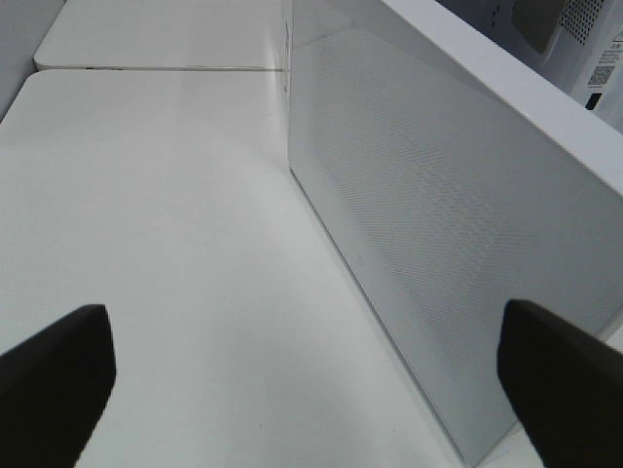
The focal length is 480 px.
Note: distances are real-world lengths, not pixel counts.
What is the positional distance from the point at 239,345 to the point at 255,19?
1.968 ft

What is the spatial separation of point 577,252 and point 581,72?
0.332 m

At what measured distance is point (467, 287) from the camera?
11.33 inches

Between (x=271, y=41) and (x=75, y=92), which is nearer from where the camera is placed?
(x=75, y=92)

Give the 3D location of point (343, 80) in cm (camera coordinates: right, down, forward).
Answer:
(2.5, -10.1, 36.6)

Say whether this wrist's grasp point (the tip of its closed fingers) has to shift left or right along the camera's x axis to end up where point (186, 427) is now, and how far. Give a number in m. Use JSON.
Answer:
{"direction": "left", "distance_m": 0.090}

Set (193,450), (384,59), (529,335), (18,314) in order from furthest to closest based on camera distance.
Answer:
1. (18,314)
2. (193,450)
3. (384,59)
4. (529,335)

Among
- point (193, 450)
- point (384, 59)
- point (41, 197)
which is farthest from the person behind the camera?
point (41, 197)

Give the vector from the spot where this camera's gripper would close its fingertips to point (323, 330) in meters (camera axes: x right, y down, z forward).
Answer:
(0.012, 0.069, 0.294)

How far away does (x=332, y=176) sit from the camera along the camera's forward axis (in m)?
0.438

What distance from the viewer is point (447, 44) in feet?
0.838

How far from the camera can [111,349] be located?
12.1 centimetres

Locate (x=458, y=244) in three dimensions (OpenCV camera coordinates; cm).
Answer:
(8.8, 1.9, 28.5)

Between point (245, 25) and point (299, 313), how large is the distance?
21.62 inches

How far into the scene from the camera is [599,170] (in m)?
0.192

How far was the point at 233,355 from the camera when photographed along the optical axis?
1.296 feet

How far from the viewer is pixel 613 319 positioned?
201mm

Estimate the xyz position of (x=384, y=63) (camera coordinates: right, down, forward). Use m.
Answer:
(0.047, -0.095, 0.308)

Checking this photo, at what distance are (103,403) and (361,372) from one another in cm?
30.1

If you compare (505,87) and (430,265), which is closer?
(505,87)

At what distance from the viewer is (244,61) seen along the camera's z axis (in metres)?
0.716

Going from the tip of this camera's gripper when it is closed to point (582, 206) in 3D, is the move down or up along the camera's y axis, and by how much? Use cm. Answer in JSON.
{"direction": "up", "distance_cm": 3.4}

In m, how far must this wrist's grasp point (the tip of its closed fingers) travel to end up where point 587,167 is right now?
0.142

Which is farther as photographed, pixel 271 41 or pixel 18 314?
pixel 271 41

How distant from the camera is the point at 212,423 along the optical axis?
1.173ft

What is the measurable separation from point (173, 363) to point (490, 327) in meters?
0.246

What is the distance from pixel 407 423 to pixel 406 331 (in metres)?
0.066
